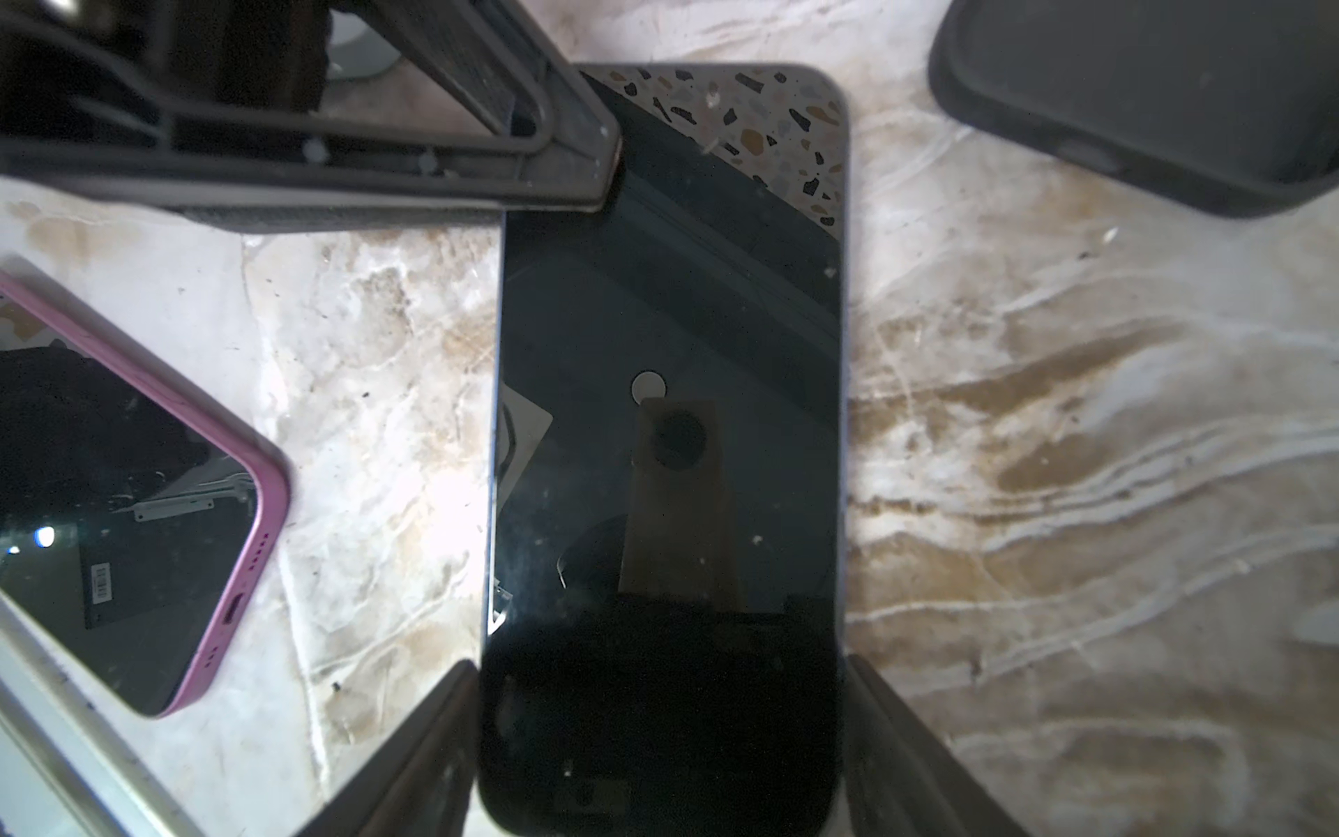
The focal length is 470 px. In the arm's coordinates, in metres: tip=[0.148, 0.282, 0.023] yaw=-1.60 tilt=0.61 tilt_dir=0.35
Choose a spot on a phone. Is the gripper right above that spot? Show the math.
Phone: at (667, 326)
Going straight down, the gripper lands at: (656, 682)
Gap right in the picture ≈ 0.004 m
Gap up in the picture ≈ 0.068 m
Picture right, in the arm's axes = (cos(yaw), sin(yaw)) = (cos(-1.60), sin(-1.60)) = (-0.029, -1.000)
Picture up, in the arm's axes = (-sin(yaw), cos(yaw)) = (1.000, -0.029)
Move = gap right × picture right + gap up × picture up = 0.004 × (-0.029, -1.000) + 0.068 × (1.000, -0.029) = (0.068, -0.006) m
Goal = tip + move = (0.148, 0.282) + (0.068, -0.006) = (0.216, 0.276) m
Length of the move = √(0.068² + (-0.006)²) = 0.068 m
Lined up (within 0.02 m)? 0.068 ≥ 0.02, so no
